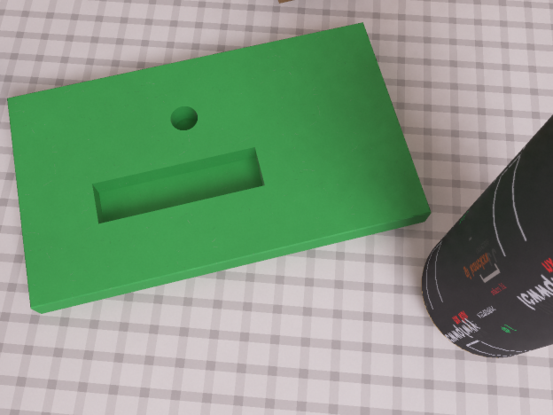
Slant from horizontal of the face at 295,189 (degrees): 0
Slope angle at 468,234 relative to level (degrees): 90
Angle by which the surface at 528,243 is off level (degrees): 90
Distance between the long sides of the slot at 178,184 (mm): 18
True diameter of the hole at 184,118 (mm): 12
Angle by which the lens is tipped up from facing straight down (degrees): 20
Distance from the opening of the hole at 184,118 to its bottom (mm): 11
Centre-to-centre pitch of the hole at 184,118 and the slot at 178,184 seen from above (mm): 31
